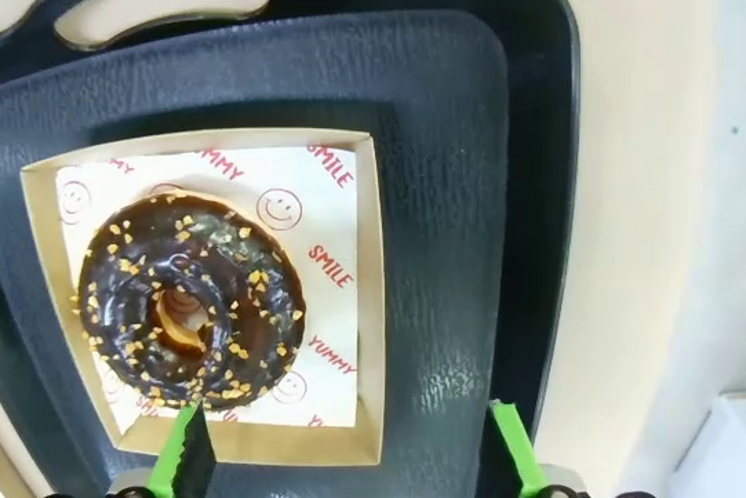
What does the chocolate donut measure across?
(A) 0.088 meters (B) 0.041 meters (C) 0.019 meters
(A) 0.088 meters
How far away from the viewer does the paper box near [312, 443] sit?
(A) 0.332 meters (B) 0.148 meters (C) 0.497 meters (D) 0.222 meters
(D) 0.222 meters
